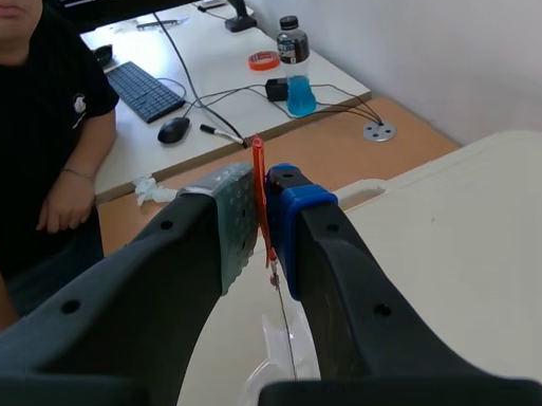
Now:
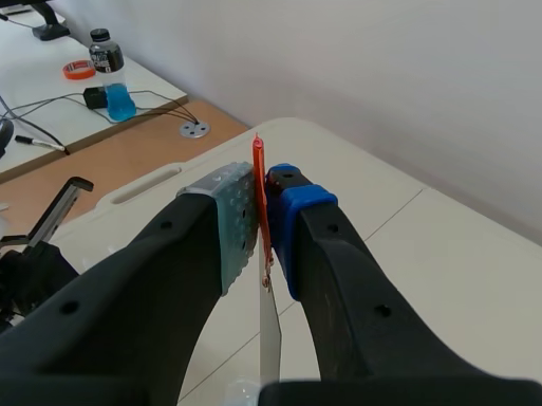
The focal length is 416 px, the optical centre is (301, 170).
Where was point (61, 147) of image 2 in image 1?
[240, 139]
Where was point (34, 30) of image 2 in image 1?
[226, 21]
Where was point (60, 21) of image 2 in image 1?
[249, 13]
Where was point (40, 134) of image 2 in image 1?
[222, 125]
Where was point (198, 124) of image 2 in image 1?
[382, 125]
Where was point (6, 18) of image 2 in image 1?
[205, 10]
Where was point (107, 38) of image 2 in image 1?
[295, 26]
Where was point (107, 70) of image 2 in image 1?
[292, 61]
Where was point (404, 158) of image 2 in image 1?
out of view
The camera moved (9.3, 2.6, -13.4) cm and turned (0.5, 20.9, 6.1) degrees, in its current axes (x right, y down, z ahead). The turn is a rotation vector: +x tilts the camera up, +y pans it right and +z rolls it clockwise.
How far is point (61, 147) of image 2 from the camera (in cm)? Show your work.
Same point in image 1: (240, 139)
Lens distortion: small
Without the rotation = (240, 139) rotated by (-0.5, -20.9, -6.1) degrees = (65, 155)
Parallax in y = 155 - 147 = 8 px, too small to triangulate
Depth by eye: about 95.8 cm
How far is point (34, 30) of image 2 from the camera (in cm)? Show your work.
Same point in image 1: (226, 21)
Lens distortion: too large to triangulate
Depth by eye: about 145.3 cm
